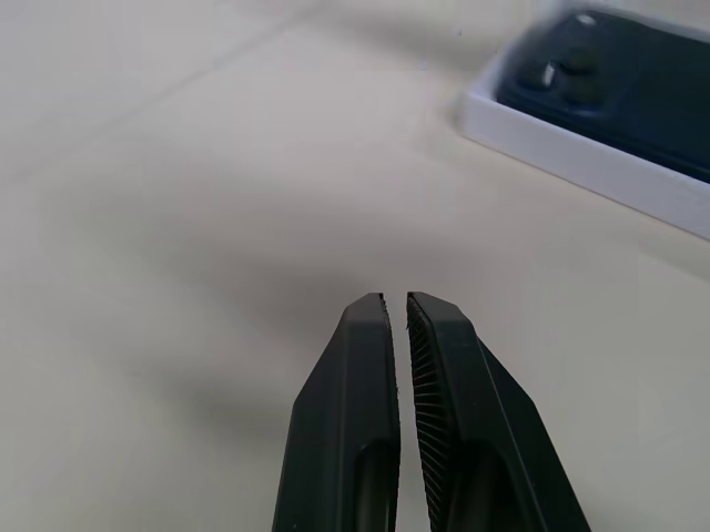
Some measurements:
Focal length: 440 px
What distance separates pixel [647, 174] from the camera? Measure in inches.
It's about 6.4in away.
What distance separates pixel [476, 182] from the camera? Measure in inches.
It's about 7.2in away.
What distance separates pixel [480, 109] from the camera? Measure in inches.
It's about 7.2in away.
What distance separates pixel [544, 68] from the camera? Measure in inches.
It's about 7.5in away.
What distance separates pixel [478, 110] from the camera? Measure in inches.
It's about 7.3in away.
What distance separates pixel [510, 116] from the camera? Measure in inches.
It's about 7.0in away.
